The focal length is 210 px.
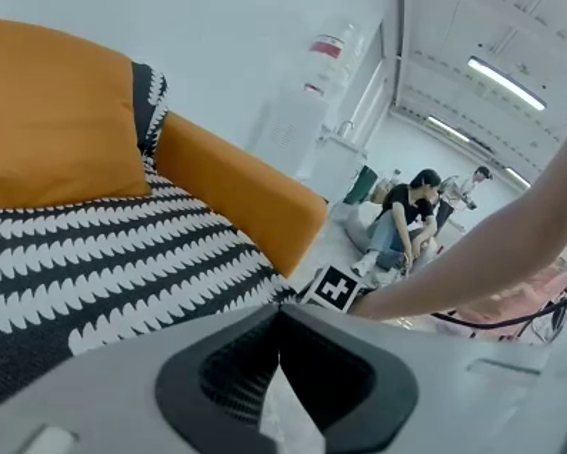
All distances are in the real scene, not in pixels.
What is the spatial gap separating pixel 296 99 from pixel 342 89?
0.906ft

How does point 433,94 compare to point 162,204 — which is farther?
point 433,94

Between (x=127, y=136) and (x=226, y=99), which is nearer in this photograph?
(x=127, y=136)

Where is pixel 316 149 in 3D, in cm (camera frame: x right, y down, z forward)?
(18.1, -42.1, 111.5)

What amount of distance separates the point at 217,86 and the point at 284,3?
1.810 feet

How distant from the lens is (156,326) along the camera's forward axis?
0.750ft

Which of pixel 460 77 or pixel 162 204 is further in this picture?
pixel 460 77

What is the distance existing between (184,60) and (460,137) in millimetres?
6331

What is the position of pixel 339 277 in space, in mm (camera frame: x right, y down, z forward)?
(88, 82, 339)

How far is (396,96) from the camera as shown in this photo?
179.67 inches

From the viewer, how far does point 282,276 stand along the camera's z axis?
47.8 centimetres

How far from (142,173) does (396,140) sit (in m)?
6.239

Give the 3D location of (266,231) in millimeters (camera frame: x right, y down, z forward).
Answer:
(-38, 11, 476)

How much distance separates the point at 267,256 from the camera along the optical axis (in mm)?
488

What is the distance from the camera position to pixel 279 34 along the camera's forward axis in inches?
32.64

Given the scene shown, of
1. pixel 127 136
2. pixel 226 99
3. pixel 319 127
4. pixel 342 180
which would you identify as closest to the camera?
pixel 127 136

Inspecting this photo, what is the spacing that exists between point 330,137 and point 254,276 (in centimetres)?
191.0

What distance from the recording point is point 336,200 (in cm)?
219.5

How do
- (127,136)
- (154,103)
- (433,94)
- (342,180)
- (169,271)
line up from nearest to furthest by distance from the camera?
(169,271), (127,136), (154,103), (342,180), (433,94)

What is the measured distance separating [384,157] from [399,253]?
483.0cm

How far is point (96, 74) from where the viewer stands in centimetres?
29.2

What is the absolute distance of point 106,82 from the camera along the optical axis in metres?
0.316

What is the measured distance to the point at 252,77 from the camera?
0.890 metres
